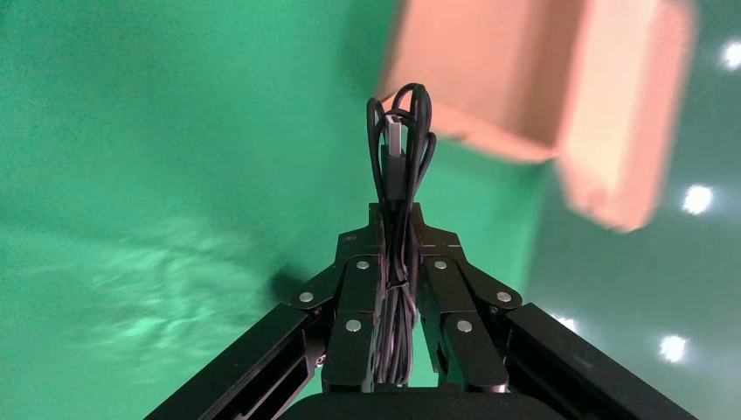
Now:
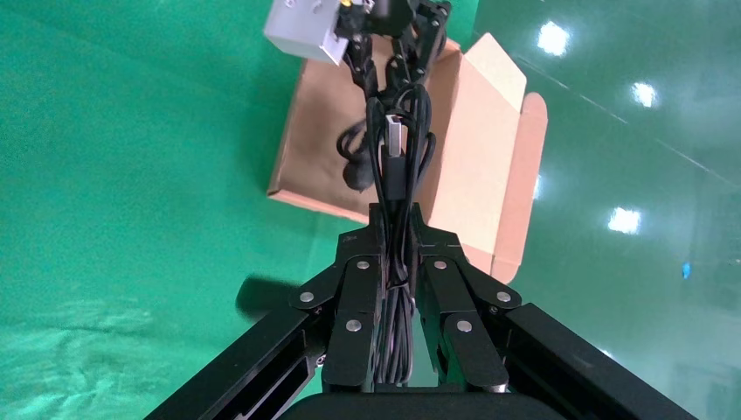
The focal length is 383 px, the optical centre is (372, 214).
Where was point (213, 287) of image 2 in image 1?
[314, 212]
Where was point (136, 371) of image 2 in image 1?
[236, 300]
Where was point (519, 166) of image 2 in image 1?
[648, 91]
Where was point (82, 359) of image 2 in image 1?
[183, 282]
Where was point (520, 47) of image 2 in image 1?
out of view
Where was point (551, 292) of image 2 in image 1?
[679, 244]
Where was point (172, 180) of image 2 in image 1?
[270, 89]
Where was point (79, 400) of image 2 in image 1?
[181, 326]
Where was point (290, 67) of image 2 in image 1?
out of view
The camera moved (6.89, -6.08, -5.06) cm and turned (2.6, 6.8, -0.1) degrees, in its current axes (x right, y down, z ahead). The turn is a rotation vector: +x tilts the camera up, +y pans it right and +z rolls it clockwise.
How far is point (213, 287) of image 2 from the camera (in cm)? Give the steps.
Match in image 1: (314, 212)
Lens distortion: small
With the camera's turn undone = (314, 212) rotated by (-2.6, -6.8, 0.1) degrees = (266, 229)
Shift in y = 229 − 287 = -58 px
Pixels from centre = 229 − 214 = 15 px
Depth = (focal length × move down − pixels from centre × move ahead) ÷ shift = (383 × (-6.08) − 15 × (-5.06)) ÷ (-58) = (-2328.64 − (-75.9)) ÷ (-58) = -2252.74 ÷ (-58) = 38.8 cm
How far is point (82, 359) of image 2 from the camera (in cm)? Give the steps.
Match in image 1: (183, 282)
Lens distortion: small
With the camera's turn undone = (183, 282) rotated by (-2.6, -6.8, 0.1) degrees = (120, 305)
Shift in y = 305 − 359 = -54 px
Pixels from centre = 305 − 214 = 91 px
Depth = (focal length × move down − pixels from centre × move ahead) ÷ shift = (383 × (-6.08) − 91 × (-5.06)) ÷ (-54) = (-2328.64 − (-460.46)) ÷ (-54) = -1868.18 ÷ (-54) = 34.6 cm
